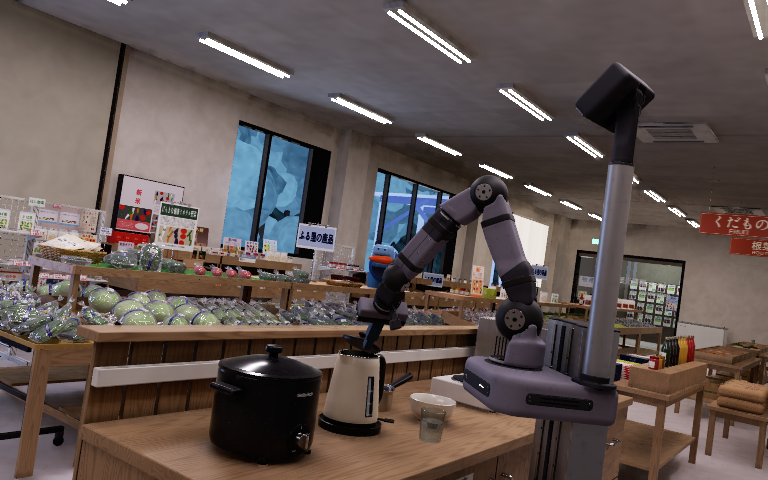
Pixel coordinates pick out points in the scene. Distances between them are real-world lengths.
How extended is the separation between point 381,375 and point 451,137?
8.287 meters

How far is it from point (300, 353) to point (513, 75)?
5.077 meters

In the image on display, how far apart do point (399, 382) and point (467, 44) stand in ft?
14.095

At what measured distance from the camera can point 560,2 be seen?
15.296 feet

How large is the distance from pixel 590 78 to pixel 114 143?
5.244 meters

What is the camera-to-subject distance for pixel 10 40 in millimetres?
6317

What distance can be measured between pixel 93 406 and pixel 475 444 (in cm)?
102.2

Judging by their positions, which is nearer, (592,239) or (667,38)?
(667,38)

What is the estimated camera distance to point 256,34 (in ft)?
20.731

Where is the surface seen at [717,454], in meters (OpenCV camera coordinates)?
(3.084, 1.984, 5.870)

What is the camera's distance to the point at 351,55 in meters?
6.558

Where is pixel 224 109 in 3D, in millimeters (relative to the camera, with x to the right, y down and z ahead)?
(-2143, -1754, 8529)

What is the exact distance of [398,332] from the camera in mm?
2508

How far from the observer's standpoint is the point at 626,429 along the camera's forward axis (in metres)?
5.328

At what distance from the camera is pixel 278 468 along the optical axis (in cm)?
139.4

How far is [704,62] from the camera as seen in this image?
5.420 metres

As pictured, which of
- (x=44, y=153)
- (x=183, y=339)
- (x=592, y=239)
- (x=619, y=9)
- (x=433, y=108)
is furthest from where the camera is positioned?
(x=592, y=239)

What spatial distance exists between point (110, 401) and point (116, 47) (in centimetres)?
664.2

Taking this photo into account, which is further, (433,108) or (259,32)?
(433,108)

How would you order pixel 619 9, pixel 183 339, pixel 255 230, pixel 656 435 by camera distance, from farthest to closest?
pixel 255 230 > pixel 619 9 > pixel 656 435 > pixel 183 339

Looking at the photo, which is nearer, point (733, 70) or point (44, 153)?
point (733, 70)

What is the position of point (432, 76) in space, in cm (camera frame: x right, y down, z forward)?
(52.6, -177.4, 688.6)

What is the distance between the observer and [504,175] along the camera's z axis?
1228.0 centimetres
